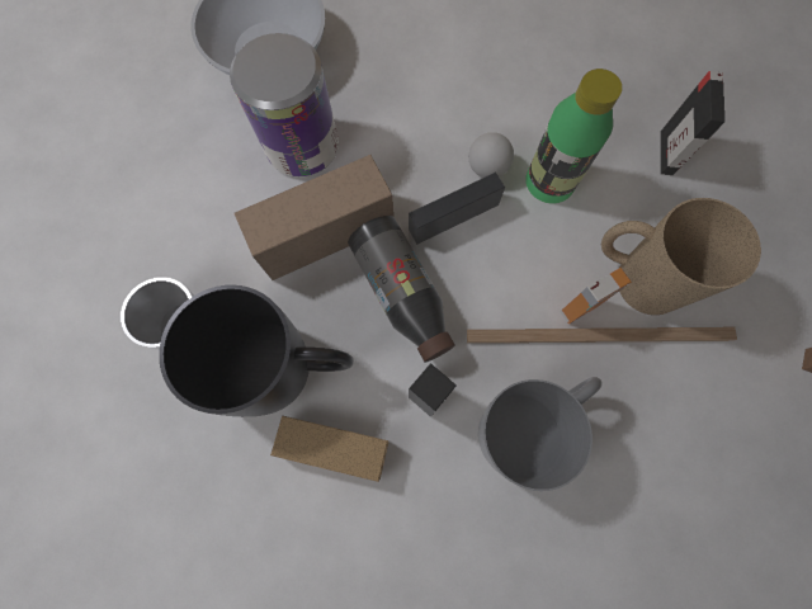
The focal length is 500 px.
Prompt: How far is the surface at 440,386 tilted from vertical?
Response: 90°

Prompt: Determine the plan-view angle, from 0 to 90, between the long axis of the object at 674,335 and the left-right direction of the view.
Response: 0°

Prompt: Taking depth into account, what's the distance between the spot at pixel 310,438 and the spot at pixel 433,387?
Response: 11.3 centimetres

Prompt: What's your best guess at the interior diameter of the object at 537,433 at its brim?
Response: 7.6 centimetres

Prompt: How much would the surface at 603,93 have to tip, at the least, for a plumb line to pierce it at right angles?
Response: 0°

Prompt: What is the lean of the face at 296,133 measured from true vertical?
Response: 0°

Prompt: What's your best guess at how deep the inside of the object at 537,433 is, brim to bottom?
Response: 6.1 centimetres

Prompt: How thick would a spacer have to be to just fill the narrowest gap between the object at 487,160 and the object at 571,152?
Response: 1.7 centimetres

